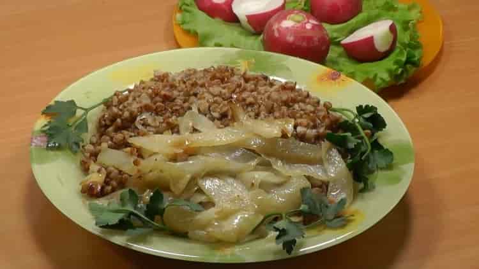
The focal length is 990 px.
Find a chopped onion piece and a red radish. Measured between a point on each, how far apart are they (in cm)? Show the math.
Chopped onion piece: pixel (189, 140), depth ~ 61.7 cm
Red radish: pixel (297, 36), depth ~ 79.2 cm
Offset across the image ~ 11.3 cm
Depth offset = 79.2 - 61.7 = 17.5 cm
Total distance = sqrt(offset across the image**2 + depth offset**2) = sqrt(11.3**2 + 17.5**2) = 20.8 cm
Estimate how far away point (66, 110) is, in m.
0.661
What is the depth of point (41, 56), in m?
0.839
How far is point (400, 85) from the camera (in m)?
0.802
